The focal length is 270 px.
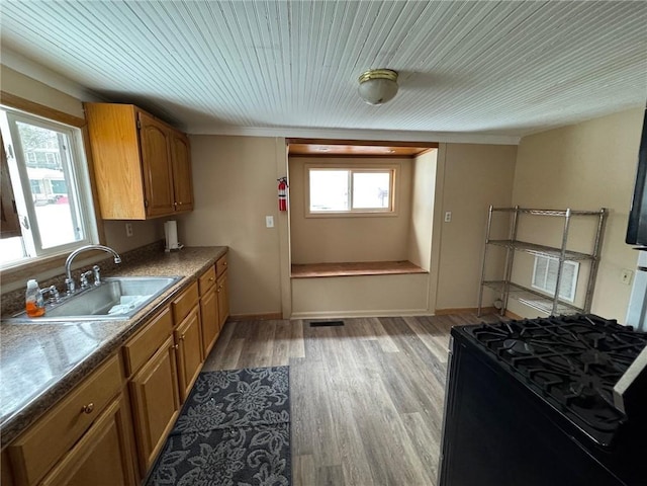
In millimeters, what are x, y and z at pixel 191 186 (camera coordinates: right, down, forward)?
(-1407, -598, 2842)

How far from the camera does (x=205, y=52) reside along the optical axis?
4.31ft

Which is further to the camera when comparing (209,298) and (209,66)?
(209,298)

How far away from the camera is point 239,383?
2.12m

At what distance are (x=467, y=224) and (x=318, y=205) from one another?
192 centimetres

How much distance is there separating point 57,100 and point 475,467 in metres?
2.84

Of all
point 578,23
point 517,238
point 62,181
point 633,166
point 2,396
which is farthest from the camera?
point 517,238

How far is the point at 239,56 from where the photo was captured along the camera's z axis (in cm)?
135

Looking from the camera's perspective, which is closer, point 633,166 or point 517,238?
point 633,166

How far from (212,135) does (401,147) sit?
2.10m

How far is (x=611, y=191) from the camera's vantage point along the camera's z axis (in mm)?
2238

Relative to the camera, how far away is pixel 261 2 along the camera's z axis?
982 mm

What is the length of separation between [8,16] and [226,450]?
7.50ft

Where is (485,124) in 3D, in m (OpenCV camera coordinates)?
(1.59, -1.16, 2.61)

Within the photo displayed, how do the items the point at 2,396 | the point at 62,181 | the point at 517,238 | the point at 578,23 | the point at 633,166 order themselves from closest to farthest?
the point at 2,396 < the point at 578,23 < the point at 62,181 < the point at 633,166 < the point at 517,238

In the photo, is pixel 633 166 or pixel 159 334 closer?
pixel 159 334

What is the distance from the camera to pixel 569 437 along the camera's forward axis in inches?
26.4

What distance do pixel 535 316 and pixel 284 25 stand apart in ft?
11.8

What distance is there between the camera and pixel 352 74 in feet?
5.07

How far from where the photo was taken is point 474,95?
6.16 feet

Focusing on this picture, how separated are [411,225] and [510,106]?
75.4 inches

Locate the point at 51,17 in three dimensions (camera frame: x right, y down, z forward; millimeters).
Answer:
(-1094, -903, 1069)

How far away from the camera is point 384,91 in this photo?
1552mm
